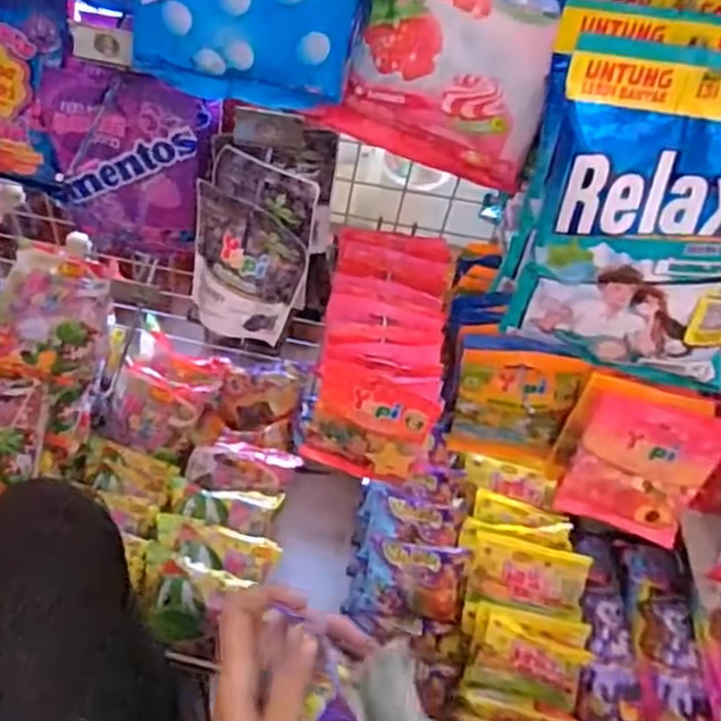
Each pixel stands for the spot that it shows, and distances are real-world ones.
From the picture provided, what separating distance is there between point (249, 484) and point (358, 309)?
34.2 cm

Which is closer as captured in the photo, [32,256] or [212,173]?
[212,173]

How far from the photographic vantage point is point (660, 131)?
392mm

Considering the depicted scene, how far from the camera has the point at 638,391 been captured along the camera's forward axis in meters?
0.676

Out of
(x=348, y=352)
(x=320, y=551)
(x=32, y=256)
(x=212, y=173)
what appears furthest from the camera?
(x=320, y=551)

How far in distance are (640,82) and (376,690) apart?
327mm

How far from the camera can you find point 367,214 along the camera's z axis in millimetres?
769

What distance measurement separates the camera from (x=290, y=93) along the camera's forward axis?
43.2 centimetres

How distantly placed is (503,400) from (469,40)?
0.379m

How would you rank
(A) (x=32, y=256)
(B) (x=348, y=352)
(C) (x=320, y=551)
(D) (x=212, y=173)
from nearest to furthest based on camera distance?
(D) (x=212, y=173) → (B) (x=348, y=352) → (A) (x=32, y=256) → (C) (x=320, y=551)

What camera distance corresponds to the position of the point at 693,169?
1.305 feet

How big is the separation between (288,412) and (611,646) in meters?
0.451

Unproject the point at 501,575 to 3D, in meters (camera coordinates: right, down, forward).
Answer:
(0.142, 0.224, 0.864)

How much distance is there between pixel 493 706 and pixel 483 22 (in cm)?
66.7

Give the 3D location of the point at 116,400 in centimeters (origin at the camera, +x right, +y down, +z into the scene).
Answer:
(-32.8, 4.8, 93.1)

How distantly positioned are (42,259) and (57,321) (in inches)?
3.47

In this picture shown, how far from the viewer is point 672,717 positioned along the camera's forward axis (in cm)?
83.6

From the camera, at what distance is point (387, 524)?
864 millimetres

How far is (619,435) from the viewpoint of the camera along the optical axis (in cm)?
69.5

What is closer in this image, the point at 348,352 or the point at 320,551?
the point at 348,352

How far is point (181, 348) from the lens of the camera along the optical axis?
101.3 cm

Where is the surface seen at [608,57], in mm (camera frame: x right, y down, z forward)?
(125, -160, 379)
